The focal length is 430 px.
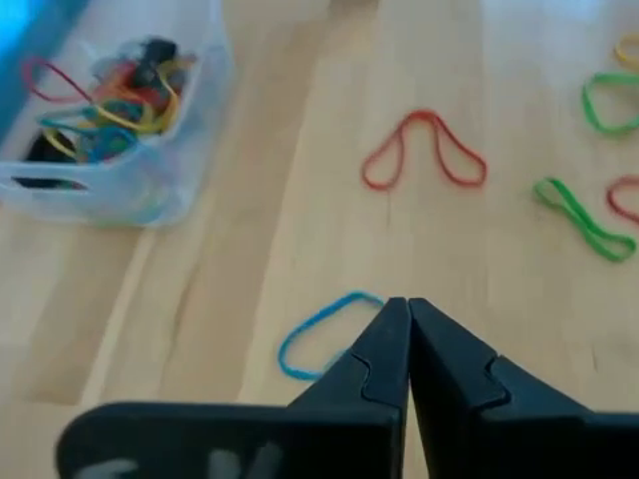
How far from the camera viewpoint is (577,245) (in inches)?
10.39

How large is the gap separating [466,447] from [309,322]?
0.674 ft

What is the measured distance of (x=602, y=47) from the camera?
1.114 ft

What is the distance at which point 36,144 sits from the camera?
325 mm

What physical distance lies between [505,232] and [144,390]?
242mm

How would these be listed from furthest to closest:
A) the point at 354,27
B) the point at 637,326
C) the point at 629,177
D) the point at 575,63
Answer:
the point at 354,27
the point at 575,63
the point at 629,177
the point at 637,326

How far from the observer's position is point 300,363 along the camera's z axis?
0.252 m

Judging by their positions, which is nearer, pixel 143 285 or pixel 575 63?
pixel 143 285

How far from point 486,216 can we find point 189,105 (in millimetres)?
221

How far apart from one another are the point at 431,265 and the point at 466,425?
217mm

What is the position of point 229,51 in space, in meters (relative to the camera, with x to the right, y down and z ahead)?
(-0.075, -0.159, 0.372)

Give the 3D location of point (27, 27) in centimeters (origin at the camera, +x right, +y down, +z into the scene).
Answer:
(-25.4, -18.6, 39.9)

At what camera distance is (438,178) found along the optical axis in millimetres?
300

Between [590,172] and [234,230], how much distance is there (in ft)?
0.824

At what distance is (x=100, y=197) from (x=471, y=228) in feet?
0.768

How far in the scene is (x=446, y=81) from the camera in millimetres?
341

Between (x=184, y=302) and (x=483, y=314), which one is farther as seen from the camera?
(x=184, y=302)

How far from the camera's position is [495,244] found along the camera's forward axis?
0.272m

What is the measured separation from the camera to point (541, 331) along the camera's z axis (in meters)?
0.242

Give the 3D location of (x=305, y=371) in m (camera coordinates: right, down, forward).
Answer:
(-0.008, 0.077, 0.250)

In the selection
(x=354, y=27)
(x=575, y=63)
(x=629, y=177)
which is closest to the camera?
(x=629, y=177)

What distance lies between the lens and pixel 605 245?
0.261 meters

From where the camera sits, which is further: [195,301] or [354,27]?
[354,27]
